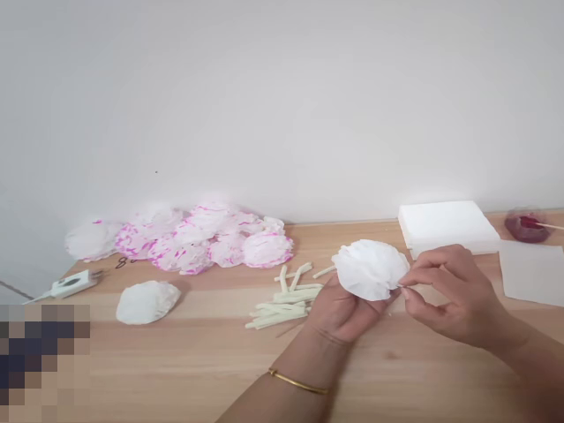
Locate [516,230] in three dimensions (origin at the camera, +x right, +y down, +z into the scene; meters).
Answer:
(0.388, 0.045, 0.404)

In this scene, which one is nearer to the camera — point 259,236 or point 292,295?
point 292,295

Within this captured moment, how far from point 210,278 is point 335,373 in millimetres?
283

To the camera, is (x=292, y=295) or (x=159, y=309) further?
(x=159, y=309)

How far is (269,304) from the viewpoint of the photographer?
0.444 metres

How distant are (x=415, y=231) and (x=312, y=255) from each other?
187mm

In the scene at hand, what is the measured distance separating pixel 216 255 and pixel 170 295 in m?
0.098

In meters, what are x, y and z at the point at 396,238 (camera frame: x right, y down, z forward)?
(0.206, 0.065, 0.480)

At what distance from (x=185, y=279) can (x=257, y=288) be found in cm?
14.4

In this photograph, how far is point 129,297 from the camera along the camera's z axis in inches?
19.44

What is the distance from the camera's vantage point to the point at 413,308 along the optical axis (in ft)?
0.868

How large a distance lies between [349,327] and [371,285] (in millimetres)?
73

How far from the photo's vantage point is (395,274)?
293 millimetres

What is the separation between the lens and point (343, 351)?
0.334m

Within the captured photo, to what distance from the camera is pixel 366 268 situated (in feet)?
1.008

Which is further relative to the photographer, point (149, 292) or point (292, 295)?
point (149, 292)

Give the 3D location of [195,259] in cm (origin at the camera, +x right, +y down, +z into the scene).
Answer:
(-14.2, 10.6, 53.5)

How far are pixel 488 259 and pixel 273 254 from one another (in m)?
0.349

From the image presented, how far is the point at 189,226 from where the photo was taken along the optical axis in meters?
0.525

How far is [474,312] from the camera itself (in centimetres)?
23.8

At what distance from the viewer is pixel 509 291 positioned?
35.6 cm
